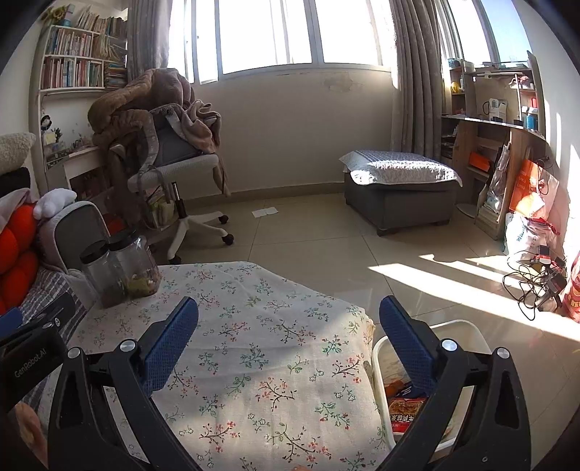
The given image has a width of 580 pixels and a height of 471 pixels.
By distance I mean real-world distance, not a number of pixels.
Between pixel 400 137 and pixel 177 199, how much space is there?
1599mm

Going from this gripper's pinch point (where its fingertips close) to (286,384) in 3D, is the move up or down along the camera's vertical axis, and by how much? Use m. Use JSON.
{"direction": "down", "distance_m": 0.174}

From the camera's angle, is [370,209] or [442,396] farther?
[370,209]

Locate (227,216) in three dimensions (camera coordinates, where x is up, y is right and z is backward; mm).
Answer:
(150, -455, -1592)

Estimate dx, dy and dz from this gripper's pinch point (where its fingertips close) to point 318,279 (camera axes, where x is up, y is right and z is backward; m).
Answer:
(-0.135, 0.114, -0.765)

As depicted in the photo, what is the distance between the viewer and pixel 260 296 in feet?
1.547

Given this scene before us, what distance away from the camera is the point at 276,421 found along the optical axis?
0.217m

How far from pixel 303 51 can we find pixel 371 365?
1.936 m

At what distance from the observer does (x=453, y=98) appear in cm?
130.8

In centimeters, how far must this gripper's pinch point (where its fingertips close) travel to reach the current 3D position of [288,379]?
22.4

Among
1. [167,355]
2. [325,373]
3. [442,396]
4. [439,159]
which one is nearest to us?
[442,396]

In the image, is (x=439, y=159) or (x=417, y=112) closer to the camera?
(x=417, y=112)

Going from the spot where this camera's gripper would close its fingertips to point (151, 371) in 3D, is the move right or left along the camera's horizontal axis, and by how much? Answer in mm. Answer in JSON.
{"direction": "left", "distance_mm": 52}

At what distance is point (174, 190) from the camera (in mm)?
1146

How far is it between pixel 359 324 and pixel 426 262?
708mm

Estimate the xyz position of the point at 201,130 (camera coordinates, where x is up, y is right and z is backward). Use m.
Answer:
(0.537, -0.444, -0.973)

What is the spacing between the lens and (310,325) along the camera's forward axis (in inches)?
14.48

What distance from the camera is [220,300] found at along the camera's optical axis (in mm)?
452

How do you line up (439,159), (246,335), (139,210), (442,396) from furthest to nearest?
(439,159)
(139,210)
(246,335)
(442,396)

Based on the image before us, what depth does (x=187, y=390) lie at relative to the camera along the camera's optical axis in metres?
0.264

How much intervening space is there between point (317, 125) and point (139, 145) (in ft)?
4.188

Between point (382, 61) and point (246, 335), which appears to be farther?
point (382, 61)

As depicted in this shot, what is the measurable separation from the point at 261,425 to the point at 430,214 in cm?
127.7

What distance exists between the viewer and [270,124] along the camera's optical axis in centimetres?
159.1

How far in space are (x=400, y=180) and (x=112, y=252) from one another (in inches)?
46.29

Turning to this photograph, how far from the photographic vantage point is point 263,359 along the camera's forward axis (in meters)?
0.313

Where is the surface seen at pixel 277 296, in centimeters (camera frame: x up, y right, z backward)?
(-13.0, -2.8, -48.0)
